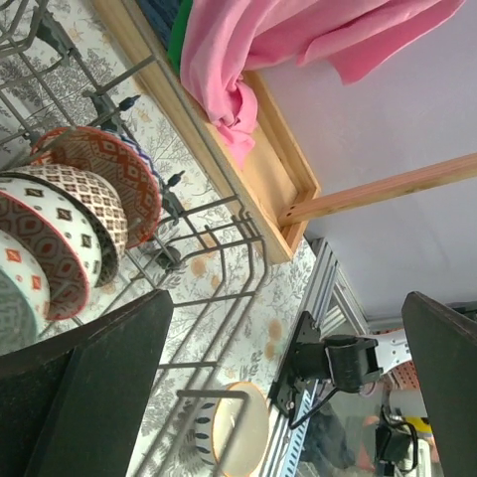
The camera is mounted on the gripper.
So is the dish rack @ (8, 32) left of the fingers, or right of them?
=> Left
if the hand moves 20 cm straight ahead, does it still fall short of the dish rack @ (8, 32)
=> Yes
